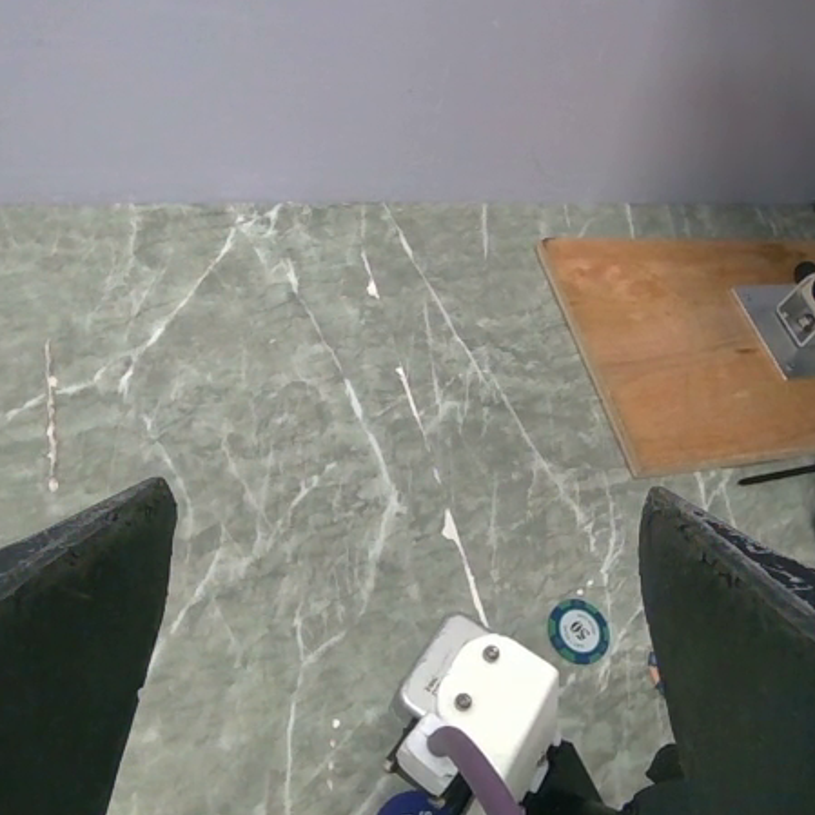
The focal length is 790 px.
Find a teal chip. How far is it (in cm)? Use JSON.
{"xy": [576, 623], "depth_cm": 48.1}
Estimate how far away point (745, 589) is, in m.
0.097
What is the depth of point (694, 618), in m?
0.115
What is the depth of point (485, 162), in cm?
63.7
